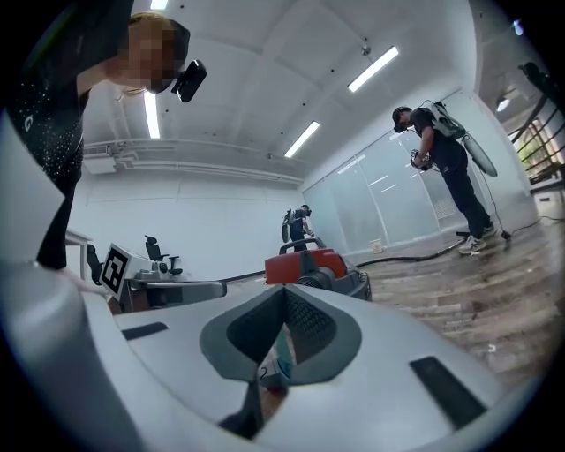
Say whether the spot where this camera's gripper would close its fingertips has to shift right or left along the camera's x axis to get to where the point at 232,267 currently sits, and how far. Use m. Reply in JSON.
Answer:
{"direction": "left", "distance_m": 1.226}

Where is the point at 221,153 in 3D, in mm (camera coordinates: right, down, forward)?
(-1876, -2063, 3491)

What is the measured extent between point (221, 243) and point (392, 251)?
3.597 m

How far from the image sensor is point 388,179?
235.1cm

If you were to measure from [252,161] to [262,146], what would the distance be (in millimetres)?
585

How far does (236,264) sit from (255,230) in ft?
3.360

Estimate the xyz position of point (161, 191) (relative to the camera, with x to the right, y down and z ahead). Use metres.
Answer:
(-3.000, -0.773, 2.554)

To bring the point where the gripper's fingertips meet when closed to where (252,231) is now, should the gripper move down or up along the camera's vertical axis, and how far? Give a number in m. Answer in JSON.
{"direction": "down", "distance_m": 0.191}

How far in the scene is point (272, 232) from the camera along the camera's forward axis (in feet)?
12.562

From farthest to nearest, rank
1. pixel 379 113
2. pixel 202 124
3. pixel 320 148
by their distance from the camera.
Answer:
pixel 320 148 > pixel 202 124 > pixel 379 113

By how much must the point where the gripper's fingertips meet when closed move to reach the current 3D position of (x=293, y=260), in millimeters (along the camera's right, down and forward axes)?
(29, 38, 203)

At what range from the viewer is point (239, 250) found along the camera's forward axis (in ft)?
10.509

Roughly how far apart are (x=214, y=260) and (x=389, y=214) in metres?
4.015

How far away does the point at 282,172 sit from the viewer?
4.477 metres

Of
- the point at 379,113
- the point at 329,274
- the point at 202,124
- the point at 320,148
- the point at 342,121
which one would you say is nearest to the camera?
the point at 329,274

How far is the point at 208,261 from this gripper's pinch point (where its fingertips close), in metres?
3.238

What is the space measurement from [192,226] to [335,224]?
368.6 centimetres

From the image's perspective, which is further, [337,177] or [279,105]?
[337,177]

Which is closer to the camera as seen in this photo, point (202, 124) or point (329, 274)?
point (329, 274)

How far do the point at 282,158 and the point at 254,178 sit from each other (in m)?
1.193

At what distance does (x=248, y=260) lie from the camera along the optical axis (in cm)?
323.8

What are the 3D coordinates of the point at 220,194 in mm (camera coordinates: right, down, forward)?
(-1725, -754, 3354)

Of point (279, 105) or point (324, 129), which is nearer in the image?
point (279, 105)

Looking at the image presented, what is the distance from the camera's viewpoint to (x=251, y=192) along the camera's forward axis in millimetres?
3868

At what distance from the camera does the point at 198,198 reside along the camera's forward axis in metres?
3.013

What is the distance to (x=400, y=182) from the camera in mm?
2157

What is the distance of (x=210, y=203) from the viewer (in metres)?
3.148
